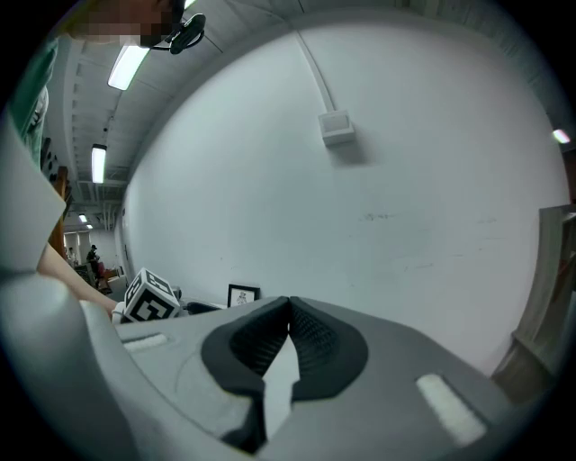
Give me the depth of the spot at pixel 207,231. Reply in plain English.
Along the camera's viewing axis, the spot at pixel 207,231 is 56.9 cm out.

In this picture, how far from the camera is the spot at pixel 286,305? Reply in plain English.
The spot at pixel 286,305 sits 10.0 cm from the camera.

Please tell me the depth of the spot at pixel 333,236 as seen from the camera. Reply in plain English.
The camera is separated from the spot at pixel 333,236 by 37.4 cm.

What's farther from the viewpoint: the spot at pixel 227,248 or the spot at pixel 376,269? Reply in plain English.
Between the spot at pixel 227,248 and the spot at pixel 376,269, the object deeper in the scene is the spot at pixel 227,248.

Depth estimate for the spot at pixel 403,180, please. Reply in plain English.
The image puts the spot at pixel 403,180 at a depth of 29.3 cm.

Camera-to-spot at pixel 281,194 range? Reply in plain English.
The camera sees the spot at pixel 281,194 at a depth of 42.5 cm.

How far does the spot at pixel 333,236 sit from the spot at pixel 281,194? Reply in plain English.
The distance from the spot at pixel 281,194 to the spot at pixel 333,236 is 20.5 cm.

